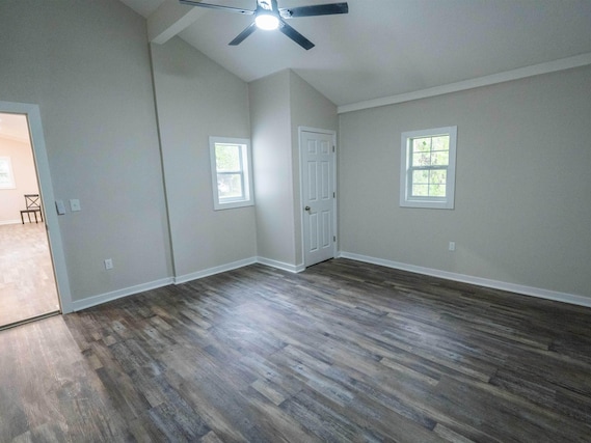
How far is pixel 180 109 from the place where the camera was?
404 centimetres

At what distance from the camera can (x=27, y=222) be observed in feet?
32.6

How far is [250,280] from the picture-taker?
4.23 metres

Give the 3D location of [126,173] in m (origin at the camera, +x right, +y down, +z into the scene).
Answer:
(-2.09, -0.59, 3.74)

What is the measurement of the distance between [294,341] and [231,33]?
361 cm

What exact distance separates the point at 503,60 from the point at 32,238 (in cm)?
987

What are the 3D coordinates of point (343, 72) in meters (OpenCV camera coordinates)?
(0.65, -2.00, 3.90)

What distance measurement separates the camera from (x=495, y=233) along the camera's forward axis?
355 centimetres

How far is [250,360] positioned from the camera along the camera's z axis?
2422mm

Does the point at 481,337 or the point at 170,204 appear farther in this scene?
the point at 170,204

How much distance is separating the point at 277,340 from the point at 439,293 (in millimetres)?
2129

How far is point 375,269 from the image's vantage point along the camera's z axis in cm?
454

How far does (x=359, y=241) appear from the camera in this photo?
498cm

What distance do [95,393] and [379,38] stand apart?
410 cm

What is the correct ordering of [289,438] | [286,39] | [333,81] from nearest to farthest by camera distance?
[289,438]
[286,39]
[333,81]

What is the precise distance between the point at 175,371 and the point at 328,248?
10.6 feet

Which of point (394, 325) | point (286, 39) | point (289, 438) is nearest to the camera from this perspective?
point (289, 438)

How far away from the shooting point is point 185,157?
4150mm

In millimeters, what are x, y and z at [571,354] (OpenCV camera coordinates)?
(2229, 1071, 2277)

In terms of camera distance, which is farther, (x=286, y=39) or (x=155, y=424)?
(x=286, y=39)

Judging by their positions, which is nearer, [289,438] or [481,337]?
[289,438]

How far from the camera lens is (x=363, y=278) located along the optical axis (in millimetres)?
4158

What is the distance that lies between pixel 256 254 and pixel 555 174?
419 centimetres
